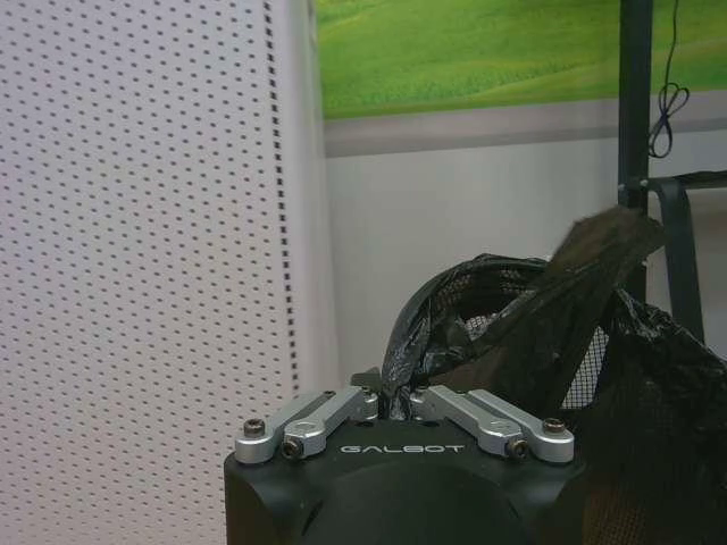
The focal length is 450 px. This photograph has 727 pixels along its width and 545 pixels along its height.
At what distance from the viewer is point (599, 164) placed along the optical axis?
100.4 centimetres

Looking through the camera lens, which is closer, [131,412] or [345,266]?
[131,412]

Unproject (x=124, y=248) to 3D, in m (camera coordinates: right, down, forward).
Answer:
(-0.286, -0.038, 0.534)

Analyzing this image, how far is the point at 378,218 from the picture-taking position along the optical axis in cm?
104.7

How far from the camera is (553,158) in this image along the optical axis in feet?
3.306

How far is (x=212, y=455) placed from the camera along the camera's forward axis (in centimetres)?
56.3

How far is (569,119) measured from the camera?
0.994 metres

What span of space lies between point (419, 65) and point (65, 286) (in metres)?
0.826

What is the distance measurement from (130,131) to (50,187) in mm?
120

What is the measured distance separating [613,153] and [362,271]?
0.629 meters

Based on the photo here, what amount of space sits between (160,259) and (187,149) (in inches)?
5.27

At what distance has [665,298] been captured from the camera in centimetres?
102.2

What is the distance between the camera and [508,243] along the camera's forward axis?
3.407 ft

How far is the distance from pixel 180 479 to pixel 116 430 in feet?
0.334

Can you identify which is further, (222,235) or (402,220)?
(402,220)

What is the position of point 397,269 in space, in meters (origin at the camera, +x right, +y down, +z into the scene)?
(0.079, -0.024, 1.061)

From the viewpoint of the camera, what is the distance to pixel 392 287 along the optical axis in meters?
1.067

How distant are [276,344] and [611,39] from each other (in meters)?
0.982

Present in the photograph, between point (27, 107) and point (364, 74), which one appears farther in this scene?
point (364, 74)

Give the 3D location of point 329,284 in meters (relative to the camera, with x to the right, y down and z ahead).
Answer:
(-0.056, 0.008, 0.749)

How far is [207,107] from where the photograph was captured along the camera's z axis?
1.672 ft
